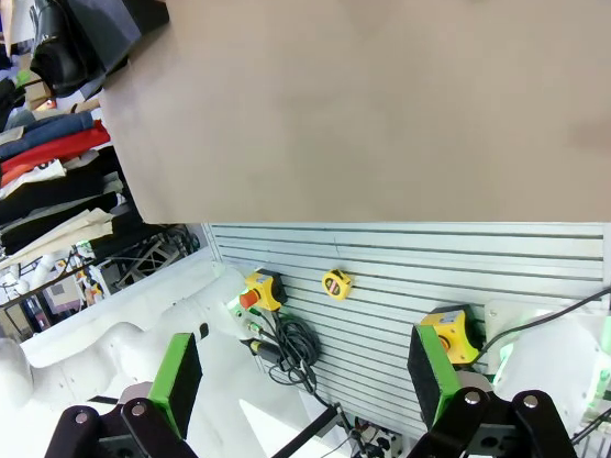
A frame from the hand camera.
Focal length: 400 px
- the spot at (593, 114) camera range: 0.25 m
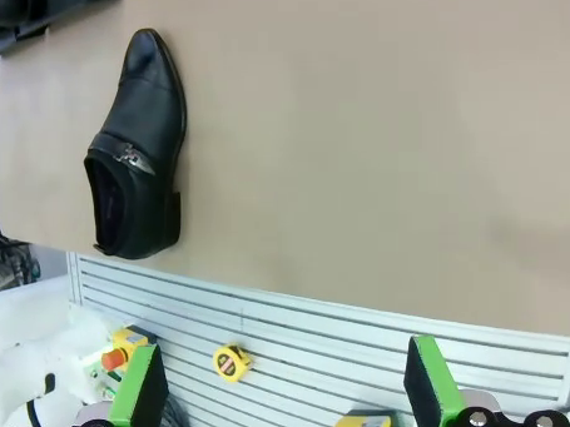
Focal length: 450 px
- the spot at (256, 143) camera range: 0.47 m
